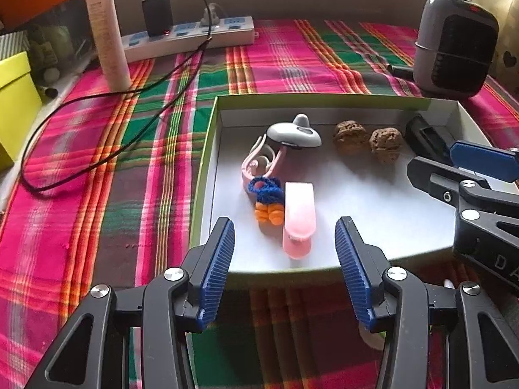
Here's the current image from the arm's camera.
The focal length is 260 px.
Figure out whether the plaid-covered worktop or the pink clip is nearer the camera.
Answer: the pink clip
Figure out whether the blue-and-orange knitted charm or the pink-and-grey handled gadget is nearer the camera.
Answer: the blue-and-orange knitted charm
